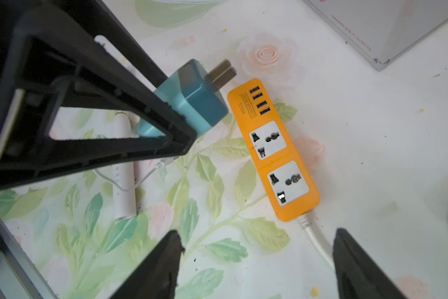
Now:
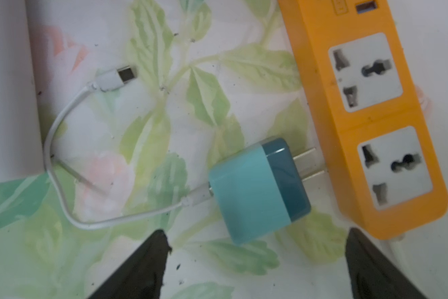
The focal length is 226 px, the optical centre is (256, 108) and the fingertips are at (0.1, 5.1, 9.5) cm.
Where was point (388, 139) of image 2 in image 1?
[282, 169]
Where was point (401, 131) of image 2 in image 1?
[288, 164]
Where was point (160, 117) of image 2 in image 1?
[184, 181]
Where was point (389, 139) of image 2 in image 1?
[282, 169]
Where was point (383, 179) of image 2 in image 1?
[282, 189]
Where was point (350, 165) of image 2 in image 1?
[264, 185]
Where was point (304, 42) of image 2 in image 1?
[242, 132]
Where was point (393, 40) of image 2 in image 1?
[279, 123]
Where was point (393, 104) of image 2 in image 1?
[282, 152]
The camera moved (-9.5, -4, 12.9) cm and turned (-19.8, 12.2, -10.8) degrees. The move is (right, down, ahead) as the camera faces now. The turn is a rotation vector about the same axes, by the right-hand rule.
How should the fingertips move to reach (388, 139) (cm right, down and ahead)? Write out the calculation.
Match in image 1: (282, 169)
Lens distortion: small
Without the rotation = (282, 169) rotated by (19.8, -12.2, 10.8) degrees = (229, 89)
Parallax in x = 229 - 388 = -159 px
Pixels from centre = 229 - 256 = -27 px
Depth = (focal length * move right - pixels from centre * move ahead) / parallax = (226 * (-9.5) - (-27) * 12.9) / (-159) = (-2147 - (-348.3)) / (-159) = -1798.7 / (-159) = 11.3 cm
Right of the camera: about 6.6 cm
Down from the camera: about 1.4 cm
Offset = (right, down, depth) - fingertips = (6.6, 1.4, 11.3) - (0.1, 5.1, 9.5) = (6.5, -3.7, 1.8) cm
Between the fingers? no
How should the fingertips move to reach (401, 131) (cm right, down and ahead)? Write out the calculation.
Match in image 1: (288, 164)
Lens distortion: small
Without the rotation = (288, 164) rotated by (19.8, -12.2, 10.8) degrees = (236, 85)
Parallax in x = 236 - 401 = -165 px
Pixels from centre = 236 - 256 = -20 px
Depth = (focal length * move right - pixels from centre * move ahead) / parallax = (226 * (-9.5) - (-20) * 12.9) / (-165) = (-2147 - (-258)) / (-165) = -1889 / (-165) = 11.4 cm
Right of the camera = (x - centre x) * depth / focal length = (401 - 256) * 11.4 / 226 = 7.3 cm
Down from the camera = (y - centre y) * depth / focal length = (131 - 108) * 11.4 / 226 = 1.2 cm
Offset = (right, down, depth) - fingertips = (7.3, 1.2, 11.4) - (0.1, 5.1, 9.5) = (7.2, -3.9, 1.9) cm
Between the fingers? no
